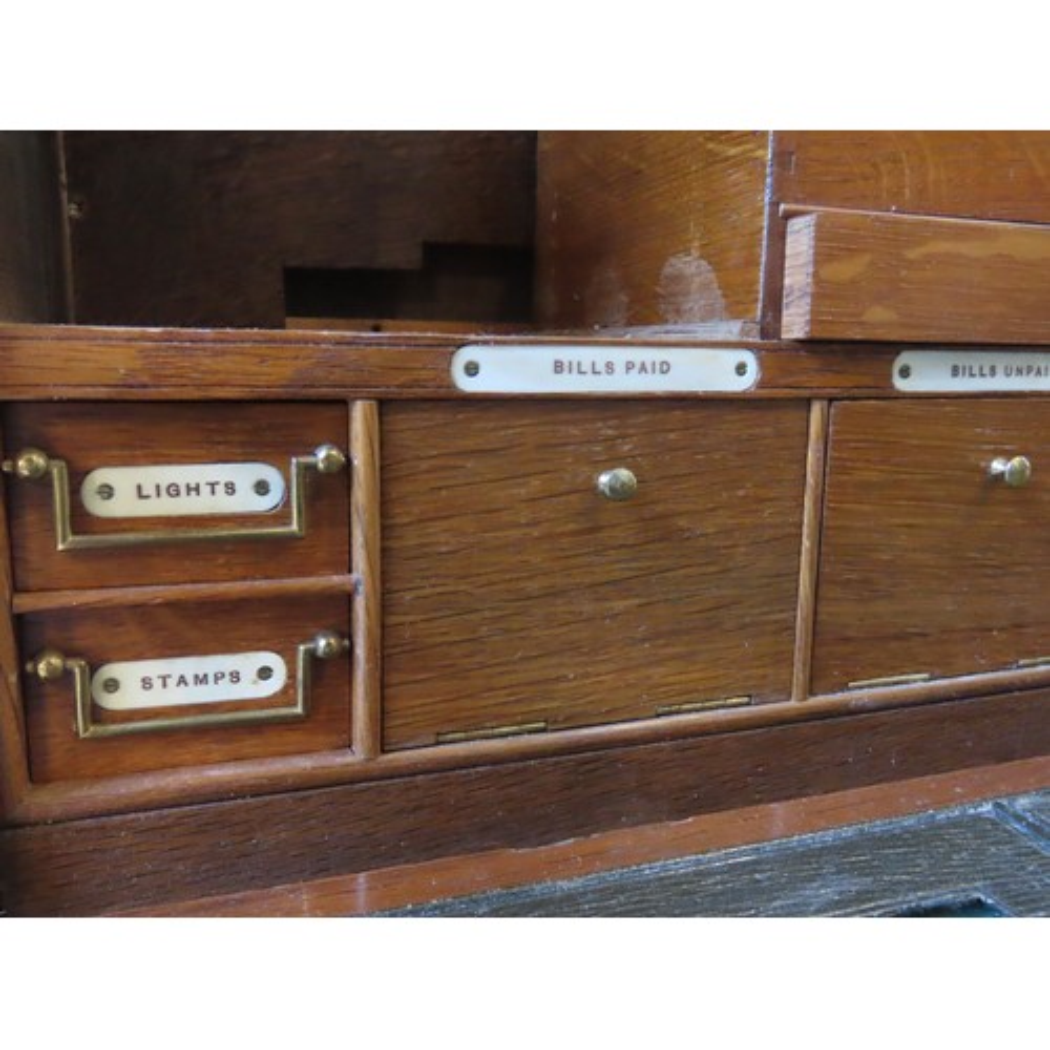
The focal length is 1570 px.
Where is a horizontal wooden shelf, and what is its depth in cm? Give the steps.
Position in the image: (183, 593)
Opposite edges: (11, 601), (355, 584)
Size in the image = √((355 - 11)² + (601 - 584)²) = 344 px
Actual size ≈ 8.4 cm
Depth = focal length × actual size / size in the image = 1570 × 8.4 / 344 = 38.3 cm
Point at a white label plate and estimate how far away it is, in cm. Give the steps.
Position in the image: (603, 370)
Opposite edges: (452, 368), (757, 370)
Size in the image = √((757 - 452)² + (370 - 368)²) = 305 px
Actual size ≈ 7.9 cm
Depth = focal length × actual size / size in the image = 1570 × 7.9 / 305 = 40.7 cm
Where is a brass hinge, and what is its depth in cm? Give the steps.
Position in the image: (490, 731)
Opposite edges: (437, 738), (544, 727)
Size in the image = √((544 - 437)² + (738 - 727)²) = 108 px
Actual size ≈ 2.8 cm
Depth = focal length × actual size / size in the image = 1570 × 2.8 / 108 = 40.7 cm
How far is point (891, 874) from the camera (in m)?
0.395
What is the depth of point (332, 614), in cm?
40.0
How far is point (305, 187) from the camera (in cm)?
56.1
